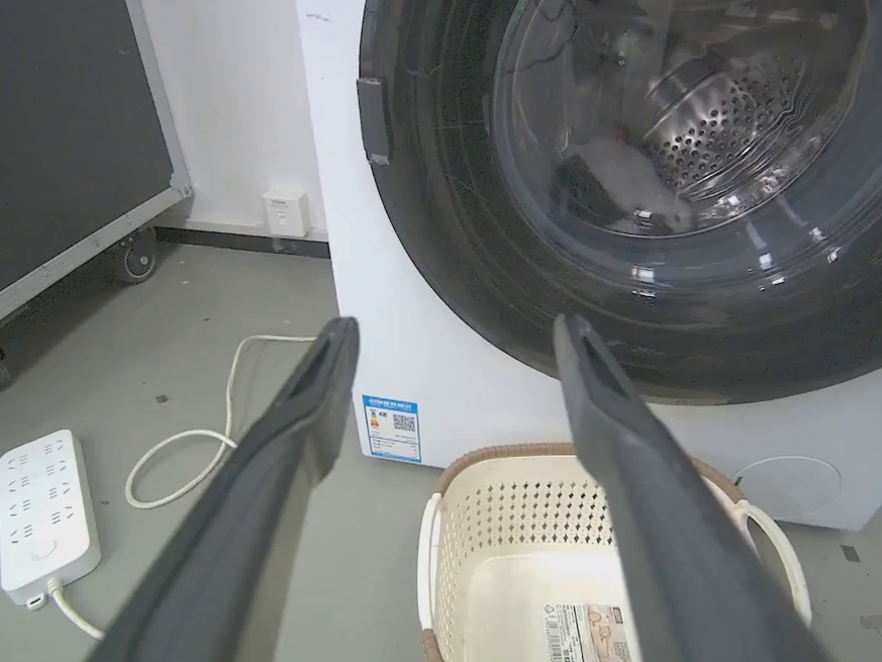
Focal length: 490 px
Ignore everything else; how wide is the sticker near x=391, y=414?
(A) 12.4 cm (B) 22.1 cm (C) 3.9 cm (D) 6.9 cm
D
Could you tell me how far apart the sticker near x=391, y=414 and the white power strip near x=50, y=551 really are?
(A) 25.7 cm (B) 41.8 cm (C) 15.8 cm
B
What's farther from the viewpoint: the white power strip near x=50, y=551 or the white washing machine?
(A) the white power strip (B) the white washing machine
A
